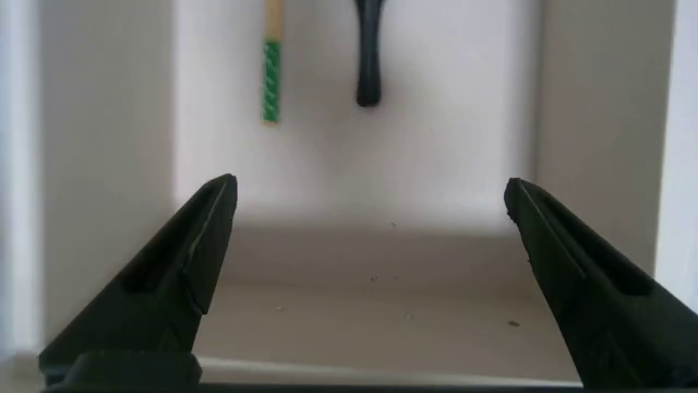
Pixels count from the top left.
So how far away from us is the surface at <498, 231> in this picture? In mm, please. Digits only. Answer: 320
How much distance separates the camera from the chopsticks located at <271, 66>? In mm, please. Digits only. Answer: 312
Say the depth of the spoon handle located at <369, 55>. In mm, please. Digits only. Answer: 302
Please identify which of the surface at <622, 61> and the surface at <350, 240> is nearest the camera. Answer: surface at <622, 61>
Tell me the distance from the viewpoint to the surface at <460, 252>. In mm, please. Digits only. Answer: 324
